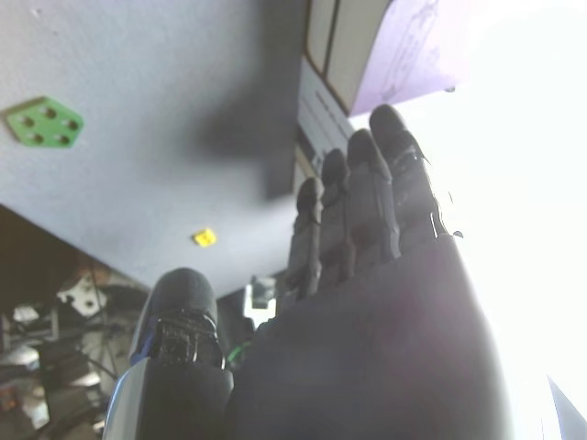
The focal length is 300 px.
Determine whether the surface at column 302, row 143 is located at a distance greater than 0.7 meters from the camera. No.
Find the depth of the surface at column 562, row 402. 0.444 meters.
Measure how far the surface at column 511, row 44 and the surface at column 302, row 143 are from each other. 0.225 meters.
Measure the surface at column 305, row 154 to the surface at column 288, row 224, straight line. 0.191 meters.
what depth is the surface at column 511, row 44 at 0.290 meters.
